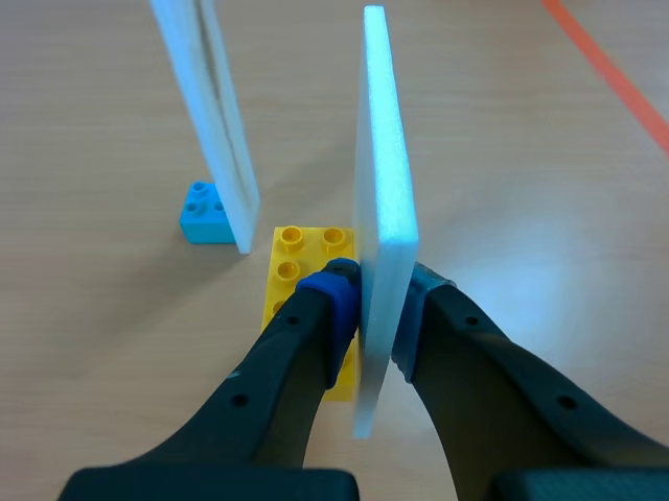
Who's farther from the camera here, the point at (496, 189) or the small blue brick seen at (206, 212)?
the point at (496, 189)
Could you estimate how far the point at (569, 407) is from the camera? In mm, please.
around 67 millimeters
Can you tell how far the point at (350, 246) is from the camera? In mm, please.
around 169 millimeters
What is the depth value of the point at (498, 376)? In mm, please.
around 75 millimeters
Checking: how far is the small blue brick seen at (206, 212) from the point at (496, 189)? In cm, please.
around 17.4 centimeters
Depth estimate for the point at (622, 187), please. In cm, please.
around 25.7 centimeters
